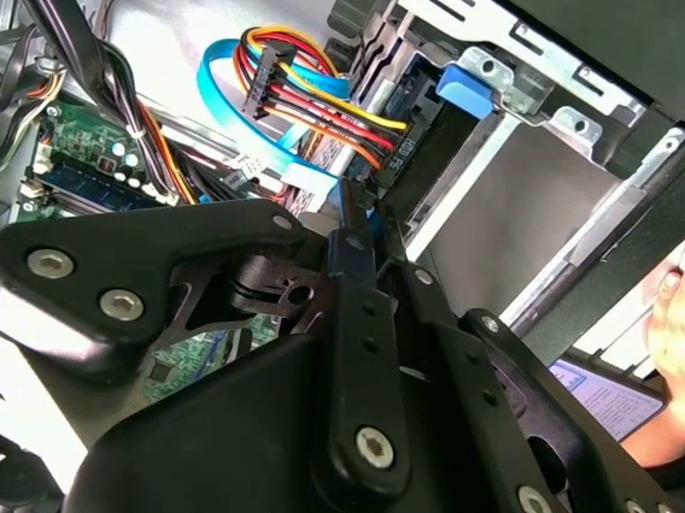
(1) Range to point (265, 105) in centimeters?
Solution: 15.0 cm
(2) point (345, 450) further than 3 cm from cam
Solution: Yes
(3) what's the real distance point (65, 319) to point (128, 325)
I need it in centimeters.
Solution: 0.8 cm
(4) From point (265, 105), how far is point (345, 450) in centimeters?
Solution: 11.7 cm
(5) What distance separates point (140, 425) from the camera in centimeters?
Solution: 6.1 cm
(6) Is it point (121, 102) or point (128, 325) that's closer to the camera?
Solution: Point (128, 325)
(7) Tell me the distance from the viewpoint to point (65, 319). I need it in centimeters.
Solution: 6.3 cm
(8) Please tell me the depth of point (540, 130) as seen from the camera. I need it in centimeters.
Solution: 24.0 cm
